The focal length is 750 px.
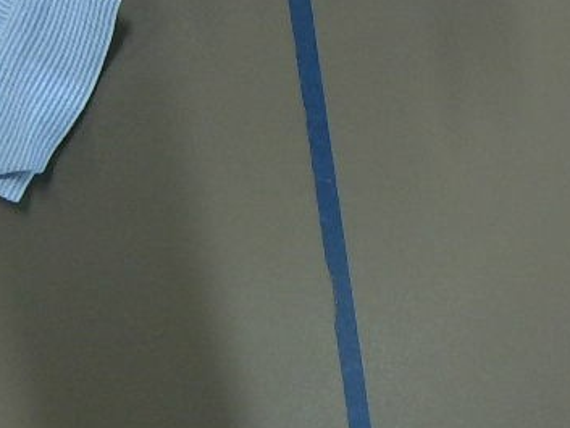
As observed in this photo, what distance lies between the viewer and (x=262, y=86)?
1.079 ft

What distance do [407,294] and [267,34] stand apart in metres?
0.133

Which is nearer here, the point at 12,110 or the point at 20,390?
the point at 12,110

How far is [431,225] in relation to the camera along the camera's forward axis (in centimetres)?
33.5

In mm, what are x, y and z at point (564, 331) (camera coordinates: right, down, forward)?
(129, 55, 340)

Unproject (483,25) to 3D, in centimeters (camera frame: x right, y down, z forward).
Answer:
(8.8, -8.4, 32.0)

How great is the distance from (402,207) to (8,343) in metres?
0.185

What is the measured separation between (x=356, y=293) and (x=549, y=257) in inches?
3.55

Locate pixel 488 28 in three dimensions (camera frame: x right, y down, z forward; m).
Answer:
(0.090, -0.082, 0.320)

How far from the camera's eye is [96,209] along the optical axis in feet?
1.119

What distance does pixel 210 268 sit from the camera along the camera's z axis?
34.2 cm

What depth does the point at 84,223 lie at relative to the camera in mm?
342

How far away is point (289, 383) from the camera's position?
348 millimetres

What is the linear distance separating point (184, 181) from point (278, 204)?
0.043 m

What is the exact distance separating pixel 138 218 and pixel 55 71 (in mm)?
73

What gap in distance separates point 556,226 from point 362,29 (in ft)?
0.413

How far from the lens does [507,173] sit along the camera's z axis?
33.0 centimetres

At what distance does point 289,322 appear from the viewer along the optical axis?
344 millimetres

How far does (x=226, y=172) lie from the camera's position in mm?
335
